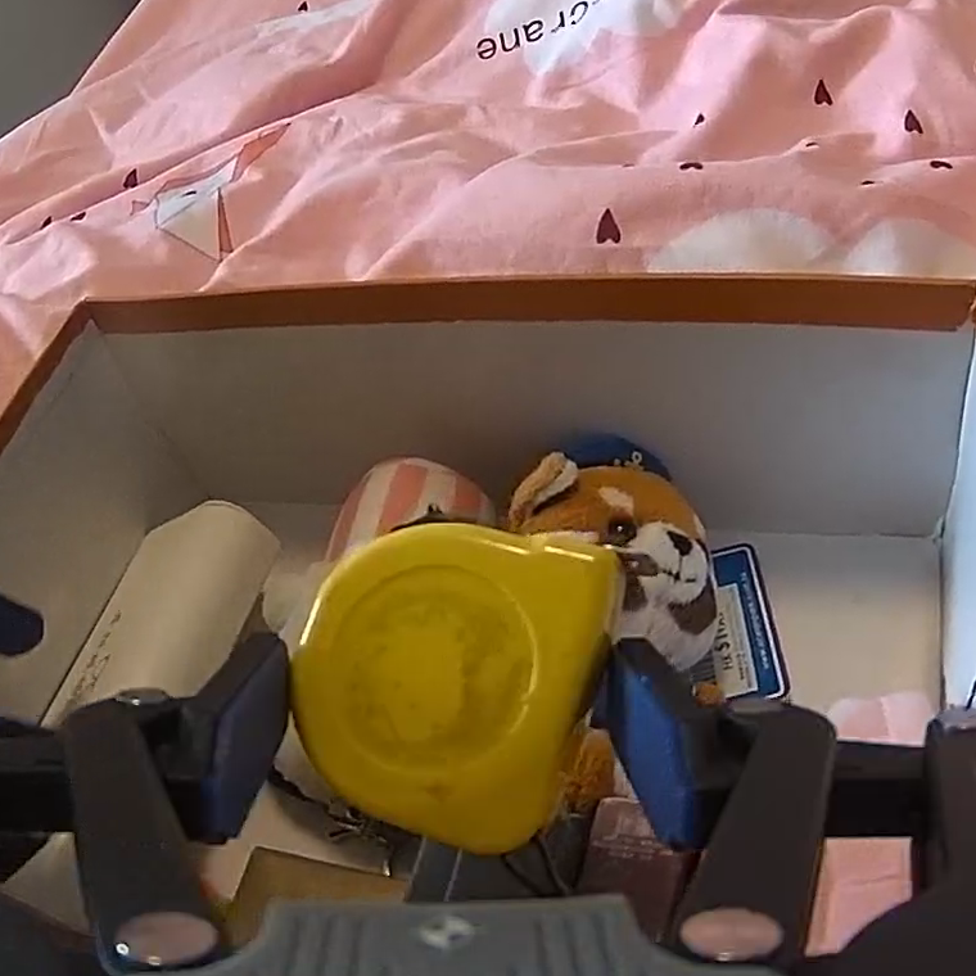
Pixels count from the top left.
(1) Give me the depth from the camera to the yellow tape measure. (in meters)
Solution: Approximately 0.138 m.
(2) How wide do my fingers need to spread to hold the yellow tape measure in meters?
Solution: Approximately 0.044 m.
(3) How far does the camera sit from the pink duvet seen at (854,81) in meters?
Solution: Approximately 0.465 m.
